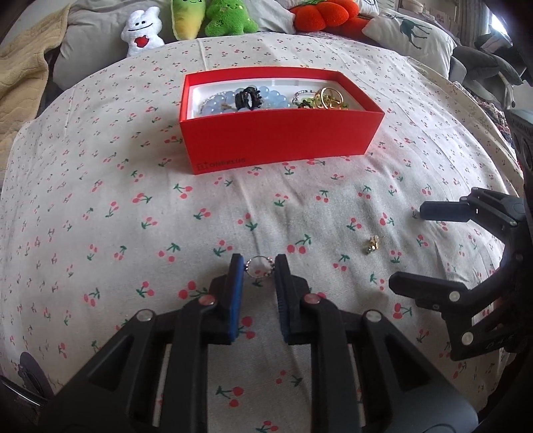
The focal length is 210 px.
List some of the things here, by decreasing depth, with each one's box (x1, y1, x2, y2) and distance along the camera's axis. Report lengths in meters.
1. gold hoop: [314, 87, 344, 109], 0.186 m
2. red box: [179, 66, 384, 174], 0.147 m
3. small gold earring: [367, 235, 379, 254], 0.136 m

